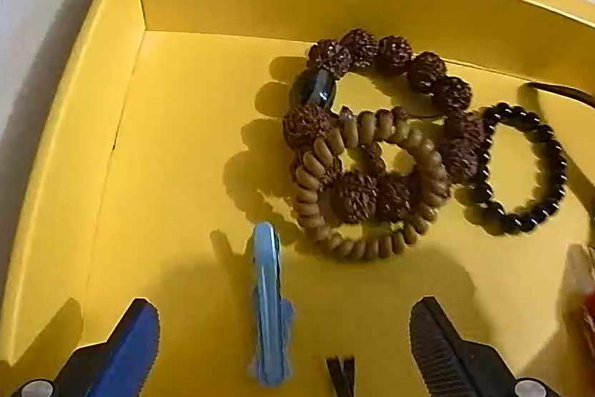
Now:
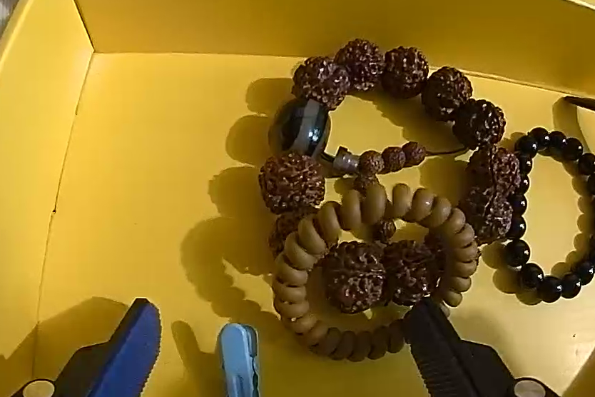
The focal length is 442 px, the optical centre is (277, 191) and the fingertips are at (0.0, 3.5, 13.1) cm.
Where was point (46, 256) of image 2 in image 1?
[106, 181]
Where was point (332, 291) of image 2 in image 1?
[337, 204]
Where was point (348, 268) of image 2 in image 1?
[350, 185]
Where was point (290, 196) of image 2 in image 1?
[307, 135]
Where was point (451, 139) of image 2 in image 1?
[429, 106]
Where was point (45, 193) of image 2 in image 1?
[107, 136]
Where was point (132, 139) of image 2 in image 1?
[179, 96]
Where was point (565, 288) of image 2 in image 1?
[523, 224]
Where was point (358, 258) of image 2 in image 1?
[358, 178]
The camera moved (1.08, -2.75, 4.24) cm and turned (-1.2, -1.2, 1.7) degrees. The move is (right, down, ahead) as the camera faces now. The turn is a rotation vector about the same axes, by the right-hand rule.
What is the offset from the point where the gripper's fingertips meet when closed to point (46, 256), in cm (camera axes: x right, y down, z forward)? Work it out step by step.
In image 1: (106, 181)
Lens distortion: too large to triangulate
Depth by eye ~ 13.3 cm
Right of the camera ~ -7.8 cm
Down from the camera ~ 2.2 cm
From the fingertips = (right, down, depth) - fingertips = (-7.8, 2.2, 13.3) - (0.0, 3.5, 13.1) = (-7.8, -1.3, 0.2) cm
If I closed now, would that point be between the fingertips? no
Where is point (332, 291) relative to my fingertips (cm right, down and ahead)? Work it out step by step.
In image 1: (337, 204)
Lens distortion: small
Without the rotation = (337, 204) rotated by (1.2, 1.2, -1.7) degrees = (347, 193)
Shift in y = 193 - 291 = -98 px
Pixels from centre = 193 - 191 = 2 px
Depth = (focal length * move down - pixels from centre * move ahead) / shift = (442 * (-2.75) - 2 * 4.24) / (-98) = (-1215.5 - 8.48) / (-98) = -1223.98 / (-98) = 12.5 cm
Right of the camera = (x - centre x) * depth / focal length = (332 - 277) * 12.5 / 442 = 1.6 cm
Down from the camera = (y - centre y) * depth / focal length = (291 - 191) * 12.5 / 442 = 2.8 cm
From the fingertips = (right, down, depth) - fingertips = (1.6, 2.8, 12.5) - (0.0, 3.5, 13.1) = (1.6, -0.7, -0.6) cm
If I closed now, would that point be between the fingertips? yes
